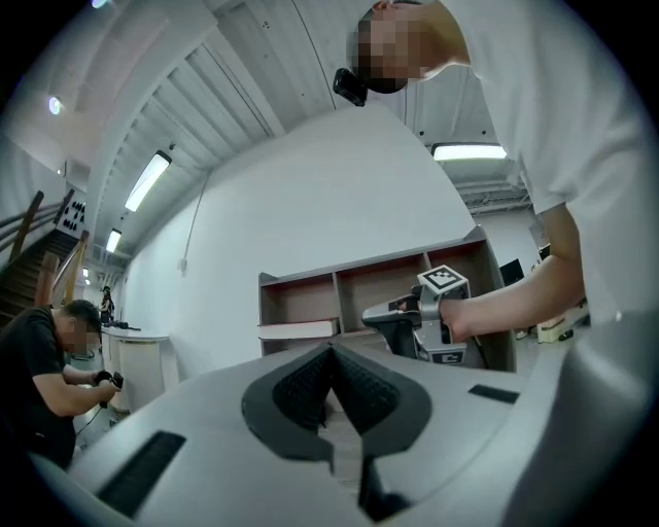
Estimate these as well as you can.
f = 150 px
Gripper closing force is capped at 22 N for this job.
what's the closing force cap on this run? The closing force is capped at 22 N.
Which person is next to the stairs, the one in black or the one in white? The person in the black shirt is next to the stairs.
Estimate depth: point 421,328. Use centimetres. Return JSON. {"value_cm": 21.1}
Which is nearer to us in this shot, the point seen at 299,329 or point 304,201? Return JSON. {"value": "point seen at 299,329"}
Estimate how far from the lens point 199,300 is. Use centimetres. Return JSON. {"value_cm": 90.7}
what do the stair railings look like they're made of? Wood, by the look of it
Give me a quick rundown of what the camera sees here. An indoor space with a white wall, a corrugated ceiling and strip lights, seen over a grey gripper body with black jaws. A person in a white top on the right holds a handheld device with a black-and-white marker on it, in front of an open shelf unit. On the left, someone in a black shirt is looking down at something in their hands near a staircase.
